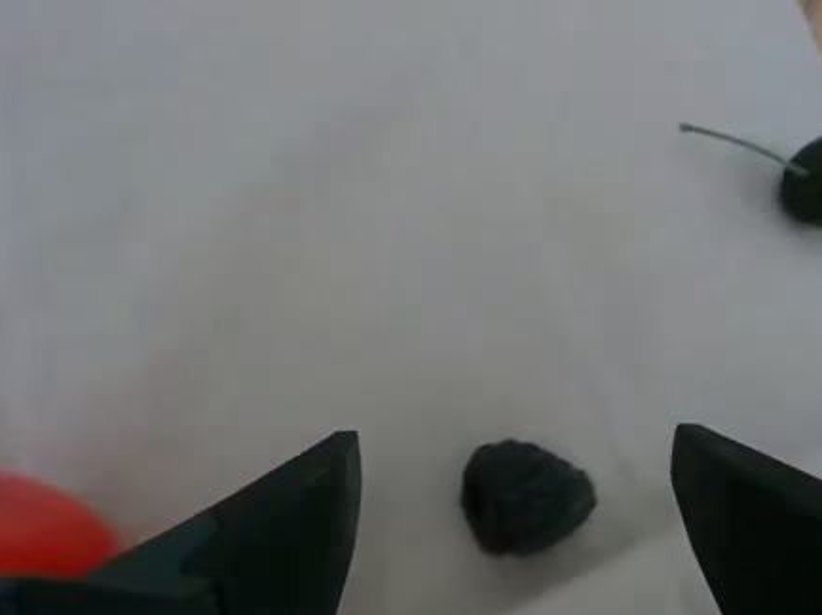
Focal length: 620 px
(1) Along the viewing direction, how far away is the small dark bumpy berry? A rough figure will do. Reply in plain English.
Solution: The camera is 13 cm from the small dark bumpy berry.
(2) Please work out how wide the small dark bumpy berry is. A rough figure will do. Reply in plain English.
Solution: Just about 3 cm.
